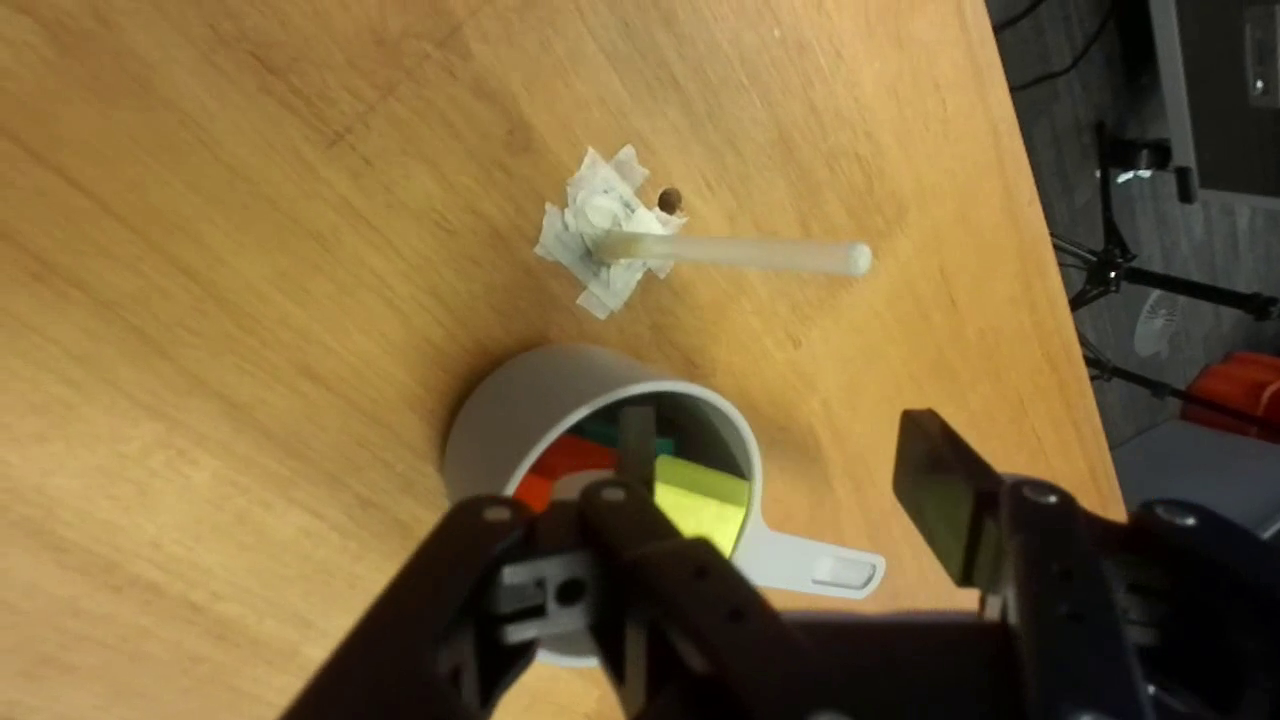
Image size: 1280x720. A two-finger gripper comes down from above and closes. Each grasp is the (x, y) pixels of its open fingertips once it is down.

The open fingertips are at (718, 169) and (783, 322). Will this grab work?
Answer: Yes

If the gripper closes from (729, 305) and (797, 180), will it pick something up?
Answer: Yes

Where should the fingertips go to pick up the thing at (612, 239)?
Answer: [[705, 232], [796, 285]]

